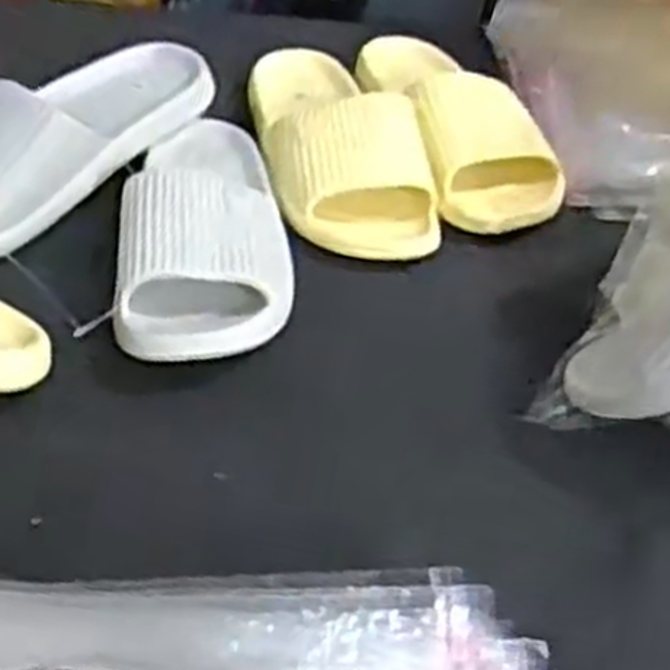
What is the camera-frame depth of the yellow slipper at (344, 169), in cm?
81.2
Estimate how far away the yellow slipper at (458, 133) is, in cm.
85.2
